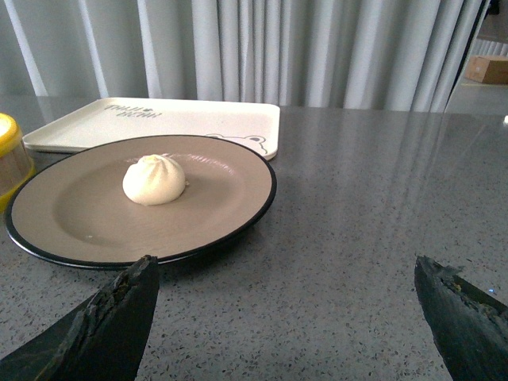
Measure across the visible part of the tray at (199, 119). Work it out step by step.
True span ≈ 38.9 cm
Opposite edges: (49, 123), (279, 131)
Span in pixels = √((279 - 49)² + (131 - 123)²) = 230 px
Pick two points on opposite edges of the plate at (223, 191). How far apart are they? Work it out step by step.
True span ≈ 21.1 cm
Opposite edges: (6, 218), (276, 184)
Span in pixels = √((276 - 6)² + (218 - 184)²) = 272 px
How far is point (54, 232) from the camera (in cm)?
23.3
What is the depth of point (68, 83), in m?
0.752
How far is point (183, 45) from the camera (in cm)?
68.4
